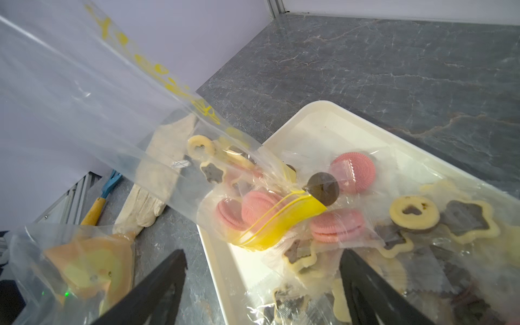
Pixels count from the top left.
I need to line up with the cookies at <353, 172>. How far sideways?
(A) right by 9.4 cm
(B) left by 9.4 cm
(A) right by 9.4 cm
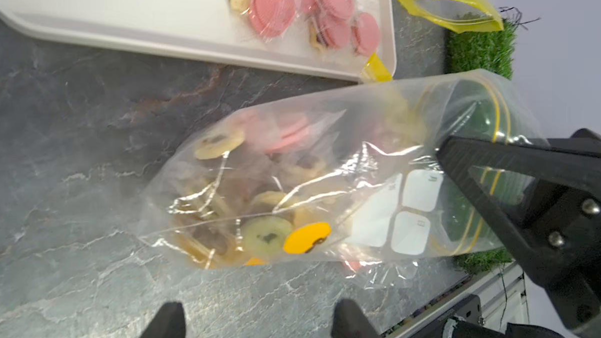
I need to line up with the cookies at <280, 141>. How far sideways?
right by 1.5 cm
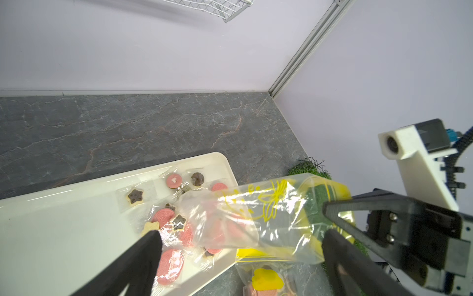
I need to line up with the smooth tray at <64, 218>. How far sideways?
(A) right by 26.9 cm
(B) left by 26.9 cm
(B) left by 26.9 cm
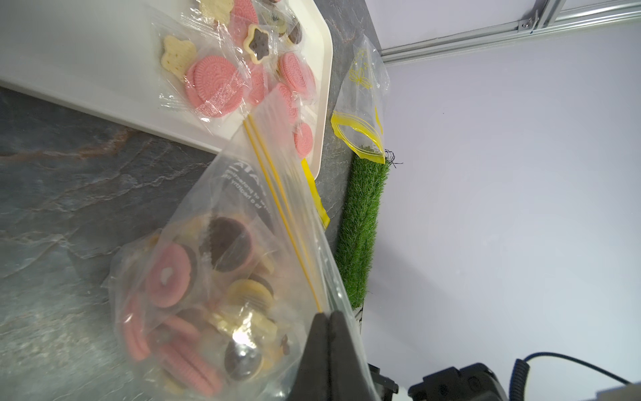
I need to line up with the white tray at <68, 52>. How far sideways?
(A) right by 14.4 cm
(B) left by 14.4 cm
(B) left by 14.4 cm
